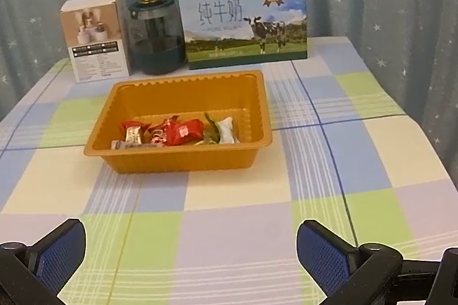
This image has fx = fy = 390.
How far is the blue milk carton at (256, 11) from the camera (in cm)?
85.5
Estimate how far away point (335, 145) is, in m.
0.59
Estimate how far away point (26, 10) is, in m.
1.06
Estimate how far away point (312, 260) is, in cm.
11.4
